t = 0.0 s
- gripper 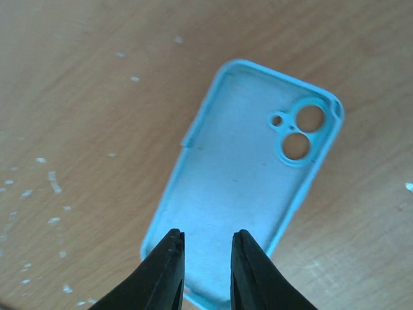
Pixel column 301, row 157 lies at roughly 6in from the camera.
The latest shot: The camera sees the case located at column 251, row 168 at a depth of 6in.
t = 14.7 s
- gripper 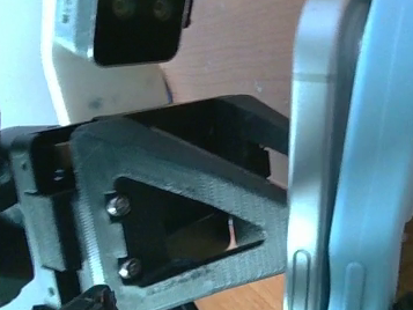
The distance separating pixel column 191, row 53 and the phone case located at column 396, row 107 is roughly 12in.
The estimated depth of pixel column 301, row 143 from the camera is 3in.
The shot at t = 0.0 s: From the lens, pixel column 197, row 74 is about 7in away.
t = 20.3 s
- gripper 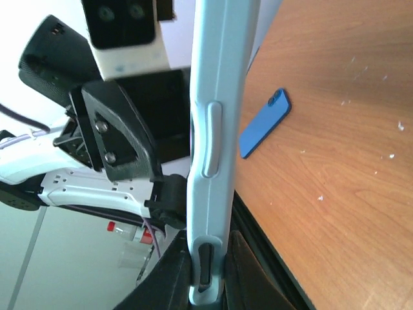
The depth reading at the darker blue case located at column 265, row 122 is 19in.
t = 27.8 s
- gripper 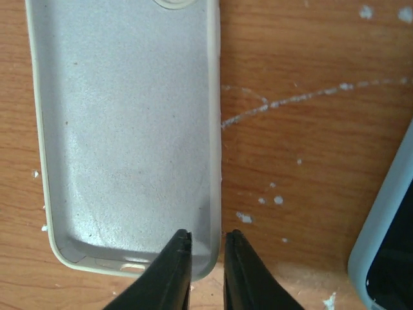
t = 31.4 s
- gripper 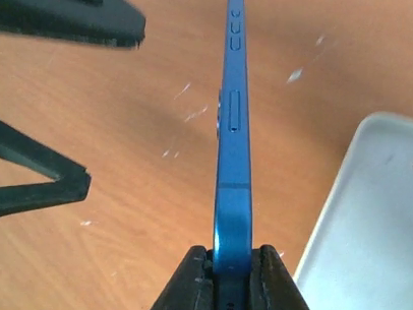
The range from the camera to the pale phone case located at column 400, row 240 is 9in.
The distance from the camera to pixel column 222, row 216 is 3in.
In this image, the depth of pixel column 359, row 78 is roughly 11in.
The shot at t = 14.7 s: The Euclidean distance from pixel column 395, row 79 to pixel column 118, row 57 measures 4in.
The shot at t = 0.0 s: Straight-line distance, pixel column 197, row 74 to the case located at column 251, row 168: 3in.
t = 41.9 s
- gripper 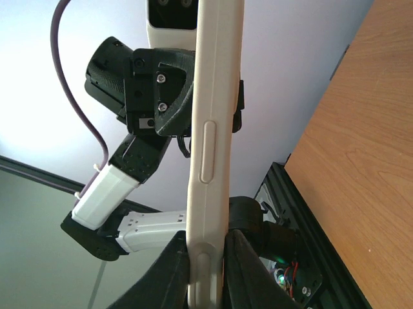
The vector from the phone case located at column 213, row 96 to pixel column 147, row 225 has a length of 16in.
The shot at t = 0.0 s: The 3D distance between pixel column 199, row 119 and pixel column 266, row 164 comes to 2in.
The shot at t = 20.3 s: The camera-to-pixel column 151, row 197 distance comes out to 18in.
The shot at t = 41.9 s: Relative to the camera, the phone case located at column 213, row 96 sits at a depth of 3in.
